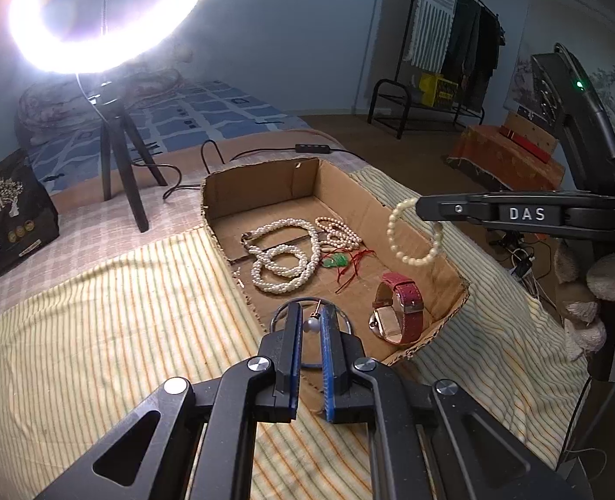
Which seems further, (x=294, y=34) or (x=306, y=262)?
(x=294, y=34)

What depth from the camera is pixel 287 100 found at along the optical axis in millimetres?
1658

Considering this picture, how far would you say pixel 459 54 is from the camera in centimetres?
143.7

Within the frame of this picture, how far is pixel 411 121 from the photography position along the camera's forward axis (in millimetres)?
2031

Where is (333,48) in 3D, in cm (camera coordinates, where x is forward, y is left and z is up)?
(150.9, -18.6, 143.7)

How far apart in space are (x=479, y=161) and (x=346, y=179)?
57.57 inches

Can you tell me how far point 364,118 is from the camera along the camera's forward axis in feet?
6.354

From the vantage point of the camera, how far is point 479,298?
0.934 feet

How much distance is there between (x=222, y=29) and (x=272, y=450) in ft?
5.711

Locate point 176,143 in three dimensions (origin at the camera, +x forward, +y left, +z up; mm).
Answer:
(537, 308, 248)

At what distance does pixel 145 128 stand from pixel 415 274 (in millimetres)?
795

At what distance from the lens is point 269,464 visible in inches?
5.76

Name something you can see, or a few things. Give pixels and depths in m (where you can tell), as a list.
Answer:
- pinkish bead strand (339, 233)
- black gift bag (1, 218)
- shallow cardboard box (352, 187): 0.317 m
- small pearl earring (311, 325)
- white pearl necklace (285, 259)
- red-strap watch (400, 313)

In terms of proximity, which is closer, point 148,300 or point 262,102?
point 148,300

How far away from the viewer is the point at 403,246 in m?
0.272

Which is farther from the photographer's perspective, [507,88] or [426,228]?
[507,88]

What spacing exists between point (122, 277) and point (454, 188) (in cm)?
145.1

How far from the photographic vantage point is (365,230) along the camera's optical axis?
31.4 cm
